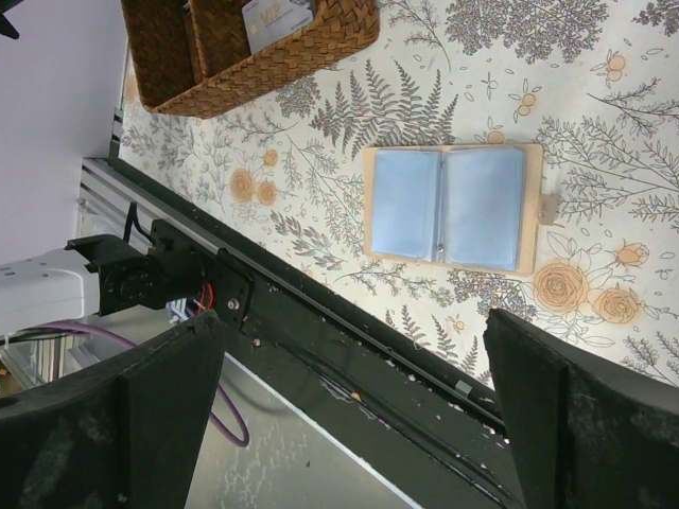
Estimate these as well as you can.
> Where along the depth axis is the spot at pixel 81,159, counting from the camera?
74.4 cm
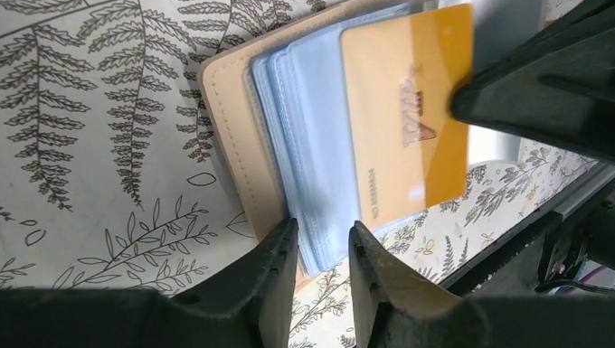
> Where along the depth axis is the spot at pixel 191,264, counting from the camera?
13.4 cm
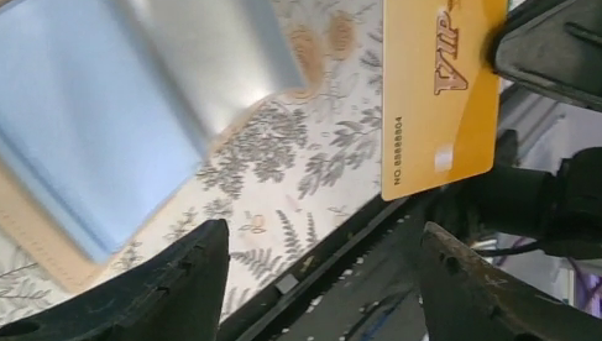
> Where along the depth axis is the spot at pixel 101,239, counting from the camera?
20.9 cm
